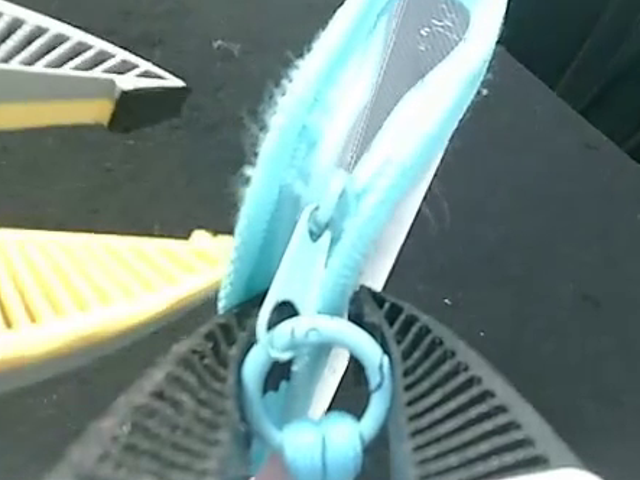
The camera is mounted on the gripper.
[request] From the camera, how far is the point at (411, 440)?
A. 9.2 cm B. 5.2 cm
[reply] A
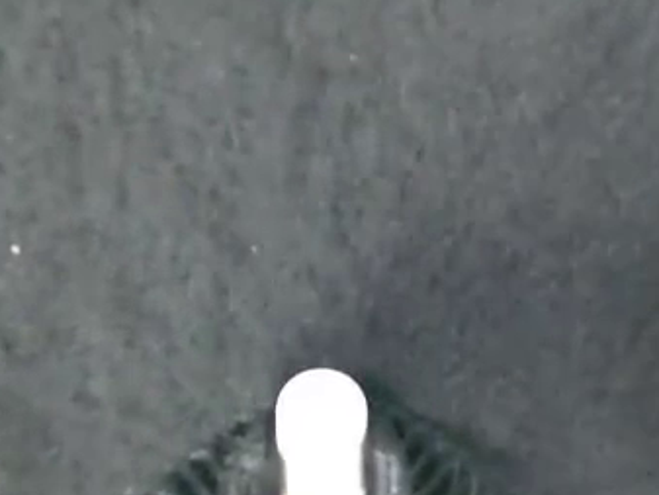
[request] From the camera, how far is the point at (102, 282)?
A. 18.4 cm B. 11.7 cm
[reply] B
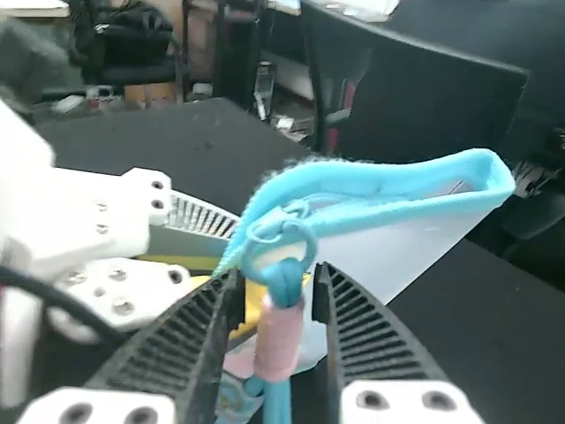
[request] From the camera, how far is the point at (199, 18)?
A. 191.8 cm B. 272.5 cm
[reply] A
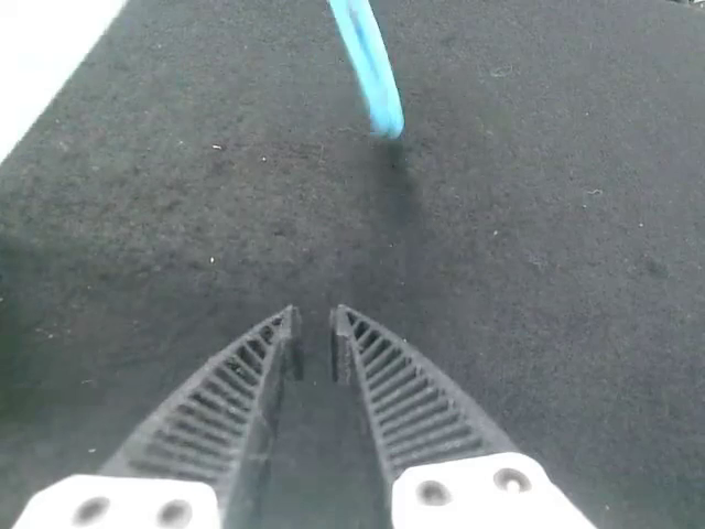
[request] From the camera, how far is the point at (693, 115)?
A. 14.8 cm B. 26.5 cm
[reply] B
